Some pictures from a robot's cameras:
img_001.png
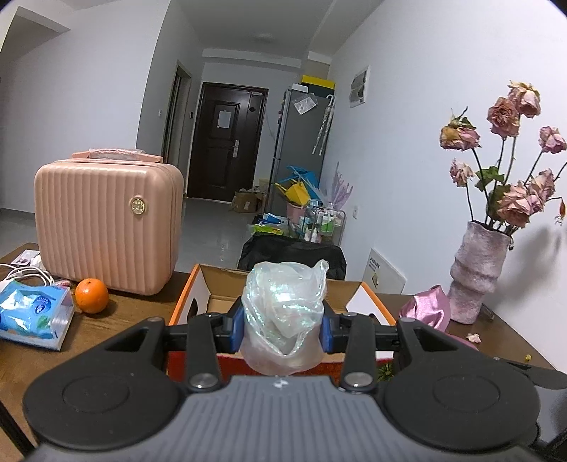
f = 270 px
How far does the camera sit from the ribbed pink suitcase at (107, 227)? 37.7 centimeters.
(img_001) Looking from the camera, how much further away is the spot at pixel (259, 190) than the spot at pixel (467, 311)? 401.4 centimeters.
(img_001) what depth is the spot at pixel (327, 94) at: 271.4 centimeters.
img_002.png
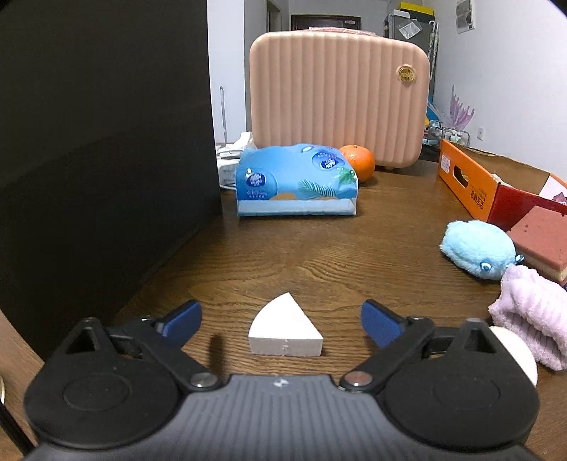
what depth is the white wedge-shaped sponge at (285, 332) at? 14.8 centimeters.
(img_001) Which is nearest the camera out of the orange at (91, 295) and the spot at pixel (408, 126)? The orange at (91, 295).
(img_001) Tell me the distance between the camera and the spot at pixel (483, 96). 66.7 centimeters.
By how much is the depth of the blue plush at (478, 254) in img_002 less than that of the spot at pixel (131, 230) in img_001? 19.1 centimeters.
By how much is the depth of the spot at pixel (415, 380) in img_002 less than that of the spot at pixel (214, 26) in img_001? 264.3 centimeters.
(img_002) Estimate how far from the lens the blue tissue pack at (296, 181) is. 26.9 centimeters.
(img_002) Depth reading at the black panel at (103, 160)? 14.4 centimeters.
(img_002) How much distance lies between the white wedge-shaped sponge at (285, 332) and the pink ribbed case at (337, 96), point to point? 37.0 centimeters.
